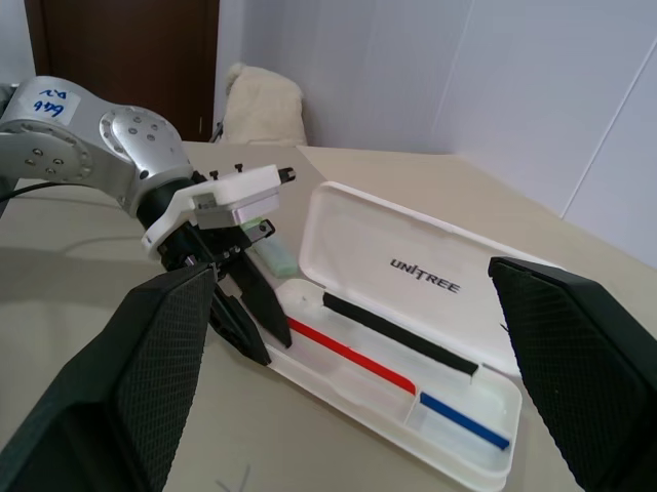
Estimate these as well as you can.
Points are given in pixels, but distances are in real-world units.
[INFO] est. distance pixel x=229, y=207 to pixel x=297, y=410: 0.133 m
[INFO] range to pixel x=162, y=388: 0.069 m
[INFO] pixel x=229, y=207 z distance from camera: 0.219 m
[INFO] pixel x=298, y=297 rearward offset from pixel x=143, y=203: 0.075 m
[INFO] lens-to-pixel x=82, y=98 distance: 0.265 m
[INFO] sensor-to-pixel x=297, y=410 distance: 0.253 m
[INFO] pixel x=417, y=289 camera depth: 0.328 m
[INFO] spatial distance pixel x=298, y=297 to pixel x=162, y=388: 0.282 m
